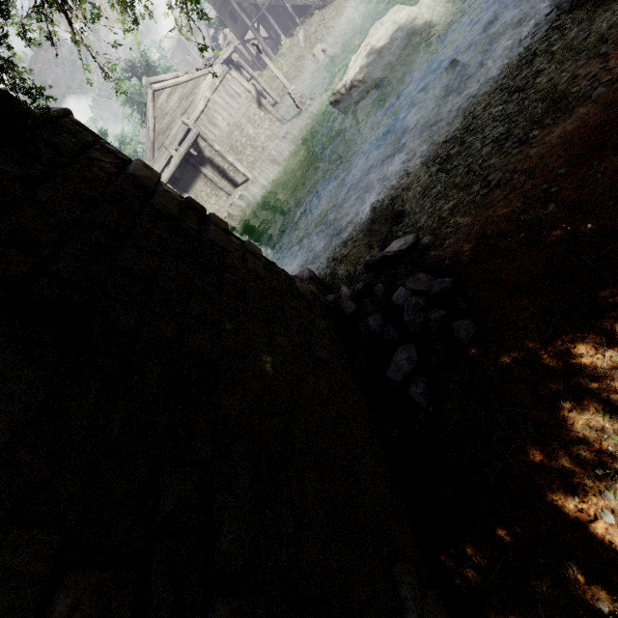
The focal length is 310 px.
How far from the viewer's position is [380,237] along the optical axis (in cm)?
906

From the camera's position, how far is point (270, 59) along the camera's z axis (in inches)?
1357

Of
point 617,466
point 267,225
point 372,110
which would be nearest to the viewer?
point 617,466

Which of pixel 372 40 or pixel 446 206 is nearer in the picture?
pixel 446 206

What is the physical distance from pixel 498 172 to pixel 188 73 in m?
24.3

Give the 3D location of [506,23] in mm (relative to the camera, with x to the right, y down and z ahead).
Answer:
(6735, -9732, 10539)

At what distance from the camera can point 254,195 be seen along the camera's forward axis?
79.9ft

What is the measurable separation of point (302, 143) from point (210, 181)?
26.9 feet

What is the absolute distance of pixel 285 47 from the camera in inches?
1195

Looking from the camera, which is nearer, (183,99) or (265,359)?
(265,359)

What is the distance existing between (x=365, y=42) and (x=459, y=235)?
17.4 meters

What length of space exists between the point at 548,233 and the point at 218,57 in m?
31.7

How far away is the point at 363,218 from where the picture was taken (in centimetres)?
1098

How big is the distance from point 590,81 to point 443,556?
825cm

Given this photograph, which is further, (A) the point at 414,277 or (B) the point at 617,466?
(A) the point at 414,277

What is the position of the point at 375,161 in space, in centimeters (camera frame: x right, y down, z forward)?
(285, -634, 1330)

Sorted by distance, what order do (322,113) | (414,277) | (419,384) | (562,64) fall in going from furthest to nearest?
(322,113)
(562,64)
(414,277)
(419,384)

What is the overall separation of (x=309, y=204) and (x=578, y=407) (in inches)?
610

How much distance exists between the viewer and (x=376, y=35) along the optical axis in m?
16.7

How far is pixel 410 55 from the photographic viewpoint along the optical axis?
1532cm

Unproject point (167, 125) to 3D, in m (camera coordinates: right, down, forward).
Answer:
(-10.41, -13.53, 22.73)

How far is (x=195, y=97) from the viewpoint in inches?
888

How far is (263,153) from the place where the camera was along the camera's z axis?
83.7 feet
